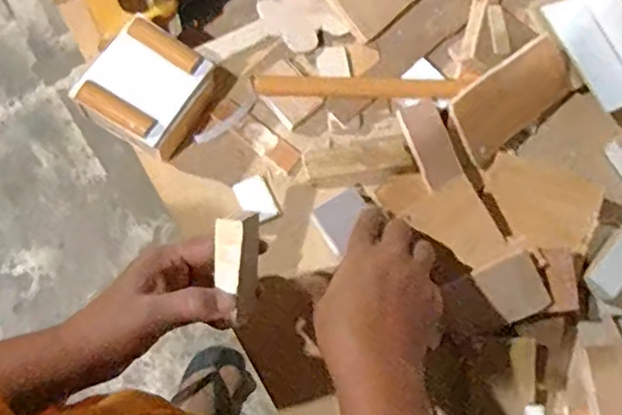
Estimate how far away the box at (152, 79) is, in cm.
51.8
